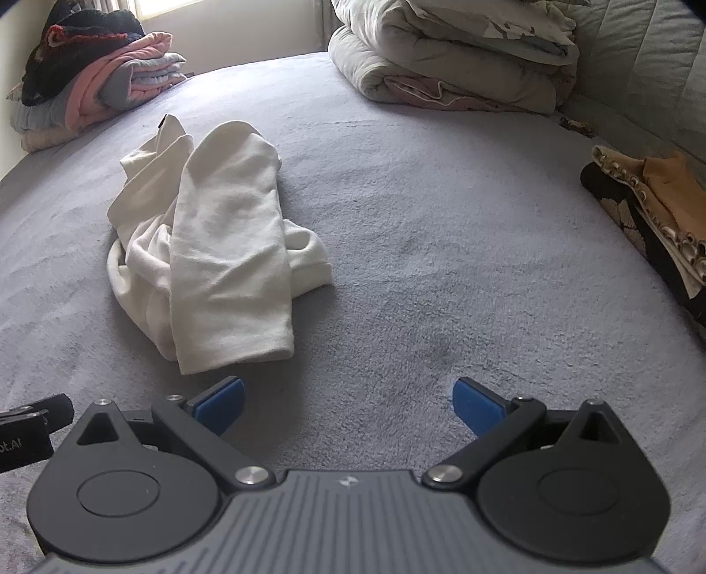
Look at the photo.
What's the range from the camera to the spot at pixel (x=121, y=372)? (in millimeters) 208 mm
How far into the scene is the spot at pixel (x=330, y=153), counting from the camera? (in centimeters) 40.9 cm
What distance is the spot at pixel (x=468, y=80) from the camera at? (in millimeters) 508 mm
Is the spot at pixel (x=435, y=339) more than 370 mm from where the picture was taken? nope
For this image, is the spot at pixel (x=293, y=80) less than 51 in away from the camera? yep
